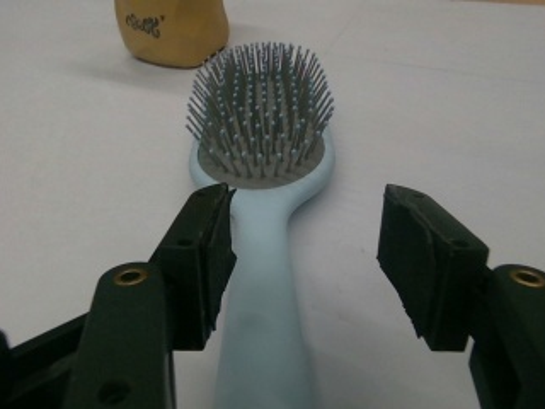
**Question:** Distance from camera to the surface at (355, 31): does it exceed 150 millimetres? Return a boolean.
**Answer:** True

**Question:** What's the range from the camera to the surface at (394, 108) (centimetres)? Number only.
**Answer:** 23.1

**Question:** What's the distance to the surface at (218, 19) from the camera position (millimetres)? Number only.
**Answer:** 277

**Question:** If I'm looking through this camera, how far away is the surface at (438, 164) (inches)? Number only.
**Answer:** 7.5

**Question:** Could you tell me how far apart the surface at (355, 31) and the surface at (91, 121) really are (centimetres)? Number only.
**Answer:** 22.4

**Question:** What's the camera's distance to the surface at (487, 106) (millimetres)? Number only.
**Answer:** 225

